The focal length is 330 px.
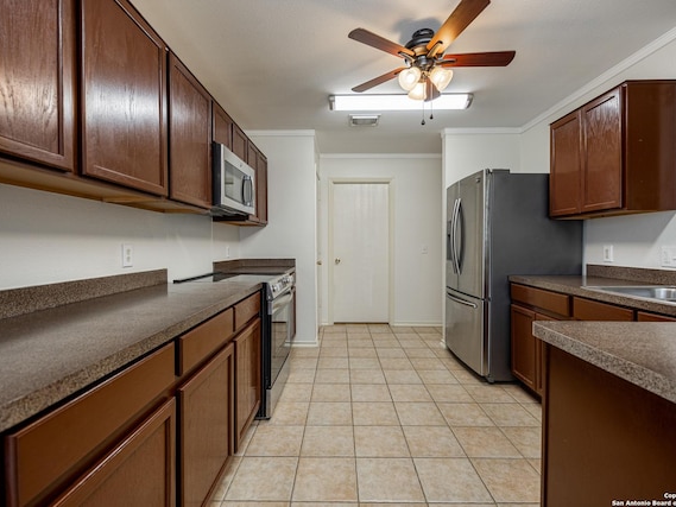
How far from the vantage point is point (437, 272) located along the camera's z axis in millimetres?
4663

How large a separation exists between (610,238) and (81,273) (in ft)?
10.9

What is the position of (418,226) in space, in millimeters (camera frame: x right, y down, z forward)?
(1124, -383, 4675)

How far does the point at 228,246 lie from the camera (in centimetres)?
342

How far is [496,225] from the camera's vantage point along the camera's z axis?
271cm

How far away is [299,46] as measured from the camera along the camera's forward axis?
2.16 metres

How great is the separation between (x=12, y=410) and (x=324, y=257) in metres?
4.20

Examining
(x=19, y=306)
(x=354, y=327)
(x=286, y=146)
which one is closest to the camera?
(x=19, y=306)

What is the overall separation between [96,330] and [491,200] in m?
2.69

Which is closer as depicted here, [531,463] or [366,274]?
[531,463]

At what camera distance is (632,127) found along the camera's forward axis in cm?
201

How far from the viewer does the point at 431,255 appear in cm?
467

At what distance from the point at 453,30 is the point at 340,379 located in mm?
2560

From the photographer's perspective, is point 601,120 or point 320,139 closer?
point 601,120

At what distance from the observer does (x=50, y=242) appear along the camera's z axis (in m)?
1.32

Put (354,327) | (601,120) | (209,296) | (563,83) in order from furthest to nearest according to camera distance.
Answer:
(354,327), (563,83), (601,120), (209,296)

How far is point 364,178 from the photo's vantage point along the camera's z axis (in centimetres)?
466

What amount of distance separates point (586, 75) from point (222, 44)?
2.66 meters

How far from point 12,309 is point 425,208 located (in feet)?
14.2

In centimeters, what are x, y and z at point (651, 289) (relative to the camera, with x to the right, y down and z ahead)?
(184, 21, 199)

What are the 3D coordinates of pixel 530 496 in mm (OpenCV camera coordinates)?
(882, 1117, 1544)

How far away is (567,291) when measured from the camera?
2.11 m

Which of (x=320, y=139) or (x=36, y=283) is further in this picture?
(x=320, y=139)
